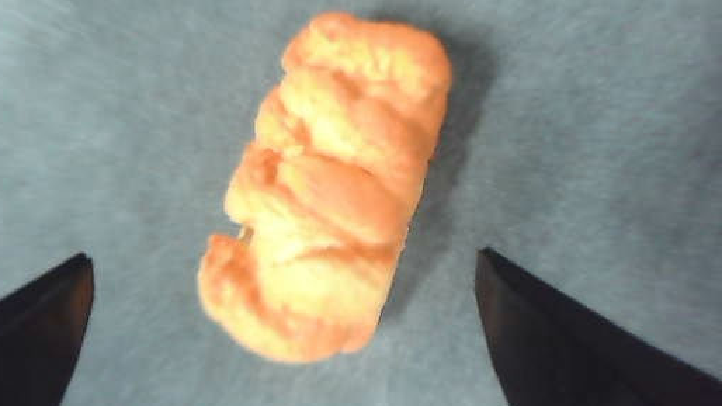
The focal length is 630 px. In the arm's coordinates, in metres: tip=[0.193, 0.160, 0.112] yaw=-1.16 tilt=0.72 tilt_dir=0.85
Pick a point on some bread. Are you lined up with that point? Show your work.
Bread: at (330, 186)
Going straight down, the gripper lands at: (363, 280)
Error right in the picture: about -0.008 m
Error up in the picture: about 0.026 m
Picture right, in the arm's axes = (cos(yaw), sin(yaw)) = (cos(-1.16), sin(-1.16)) = (0.399, -0.917)
Picture up, in the arm's axes = (-sin(yaw), cos(yaw)) = (0.917, 0.399)
Move = error right * picture right + error up * picture up = -0.008 * (0.399, -0.917) + 0.026 * (0.917, 0.399) = (0.021, 0.018) m
Goal = tip + move = (0.193, 0.160) + (0.021, 0.018) = (0.214, 0.178) m
Length of the move = sqrt(0.021^2 + 0.018^2) = 0.028 m
Lined up (within 0.02 m)? 0.028 >= 0.02, so no
